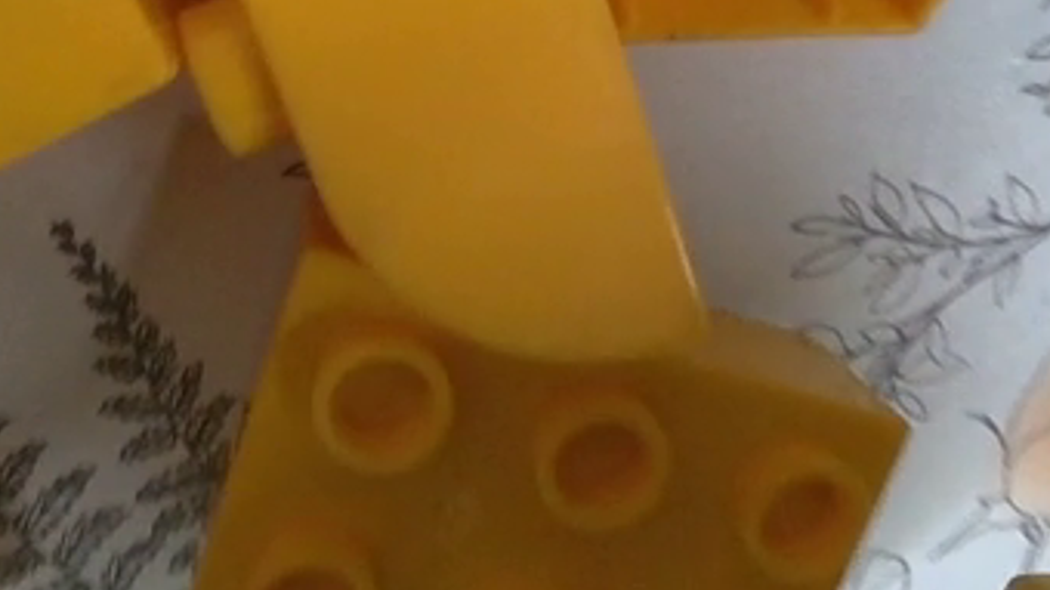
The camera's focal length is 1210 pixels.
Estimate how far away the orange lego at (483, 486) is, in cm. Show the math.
Physical size ≈ 4.5 cm
Opposite edges: (242, 432), (848, 568)
Apparent size = √((848 − 242)² + (568 − 432)²) = 621 px
Distance from the camera = focal length × physical size ÷ apparent size = 1210 × 4.5 ÷ 621 = 8.8 cm
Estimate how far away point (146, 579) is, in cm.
10.6
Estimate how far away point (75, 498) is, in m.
0.104
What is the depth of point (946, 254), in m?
0.108
